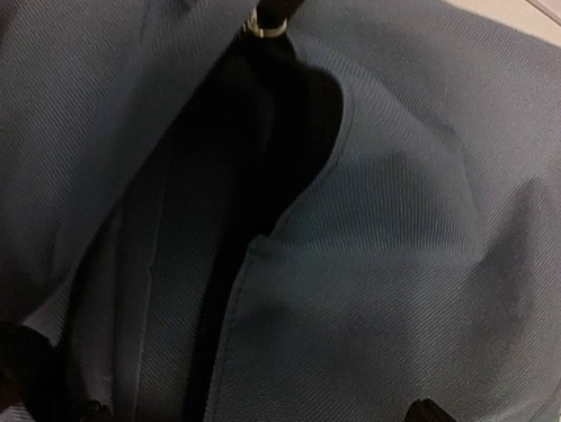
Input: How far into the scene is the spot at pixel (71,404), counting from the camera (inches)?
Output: About 3.9 in
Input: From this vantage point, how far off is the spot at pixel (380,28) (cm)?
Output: About 14.4 cm
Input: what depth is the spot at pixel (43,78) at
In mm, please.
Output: About 115 mm
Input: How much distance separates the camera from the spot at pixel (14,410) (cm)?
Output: About 9.5 cm
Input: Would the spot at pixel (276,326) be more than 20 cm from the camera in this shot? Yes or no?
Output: No
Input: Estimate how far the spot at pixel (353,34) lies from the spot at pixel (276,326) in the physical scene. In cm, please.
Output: About 11.3 cm
